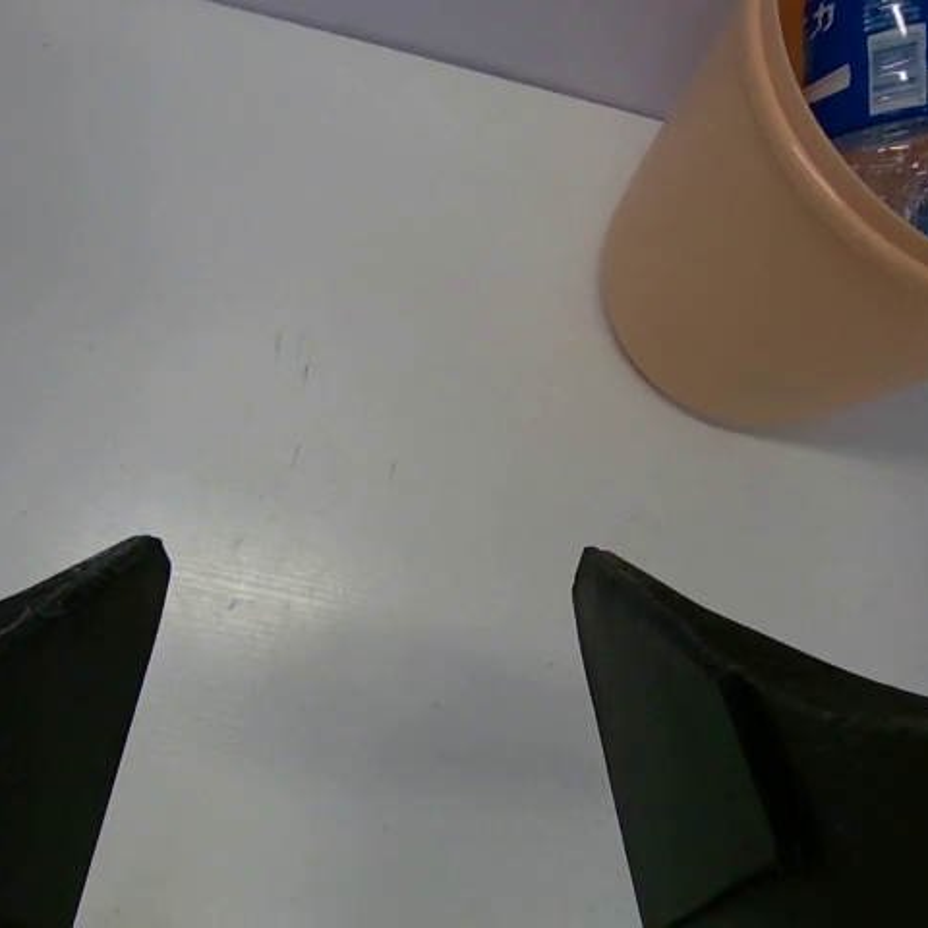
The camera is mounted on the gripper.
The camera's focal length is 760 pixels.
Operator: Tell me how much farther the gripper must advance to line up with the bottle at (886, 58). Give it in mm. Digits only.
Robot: 265
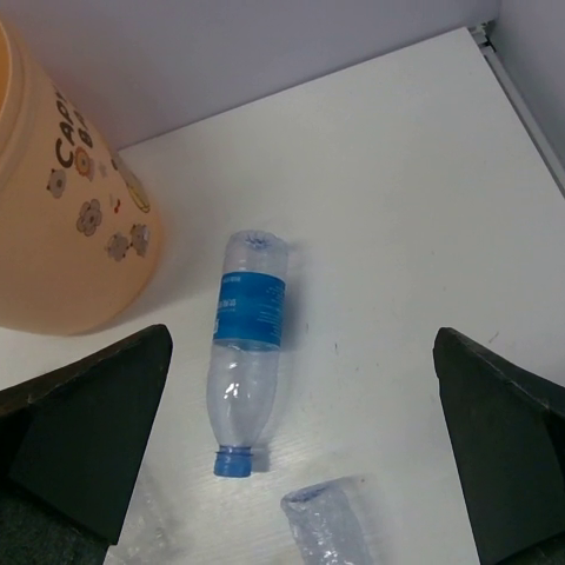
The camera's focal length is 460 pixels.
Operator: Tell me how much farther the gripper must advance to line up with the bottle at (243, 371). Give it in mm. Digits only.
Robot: 117
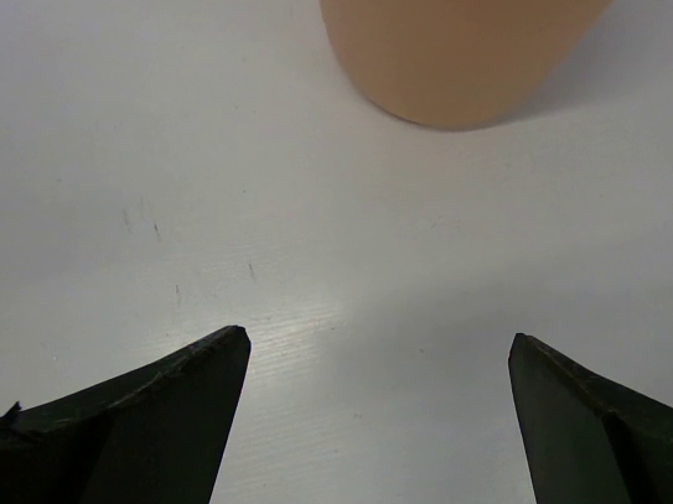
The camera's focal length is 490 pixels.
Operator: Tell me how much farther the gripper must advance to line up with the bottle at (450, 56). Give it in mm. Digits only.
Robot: 218
